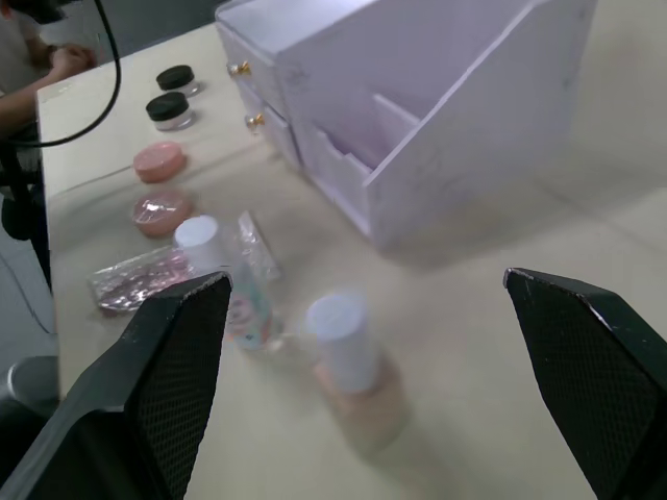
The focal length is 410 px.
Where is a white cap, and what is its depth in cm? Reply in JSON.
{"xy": [337, 318], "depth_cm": 16.7}
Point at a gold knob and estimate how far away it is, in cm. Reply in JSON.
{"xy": [235, 70], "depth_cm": 37.9}
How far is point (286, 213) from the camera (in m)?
0.347
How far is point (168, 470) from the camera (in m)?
0.064
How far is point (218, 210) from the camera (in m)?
0.371
